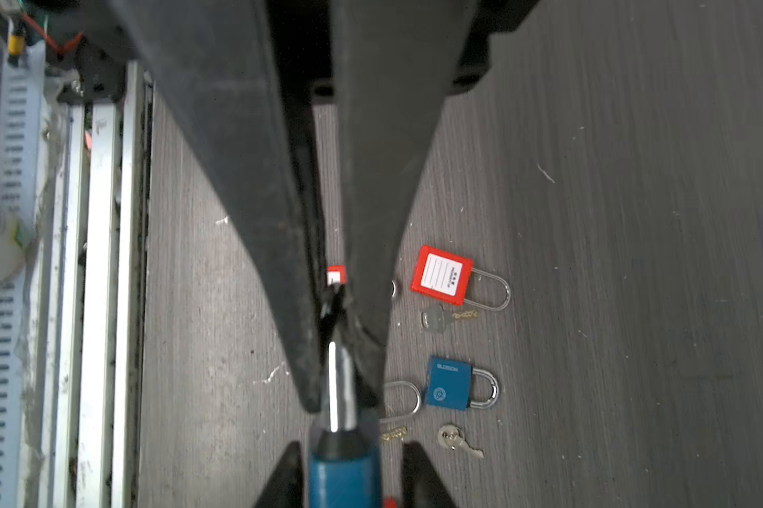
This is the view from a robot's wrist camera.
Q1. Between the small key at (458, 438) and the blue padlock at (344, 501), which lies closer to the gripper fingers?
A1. the blue padlock

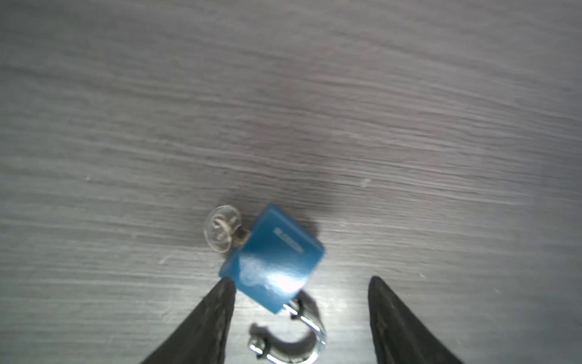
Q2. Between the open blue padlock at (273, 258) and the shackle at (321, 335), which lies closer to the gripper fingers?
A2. the open blue padlock

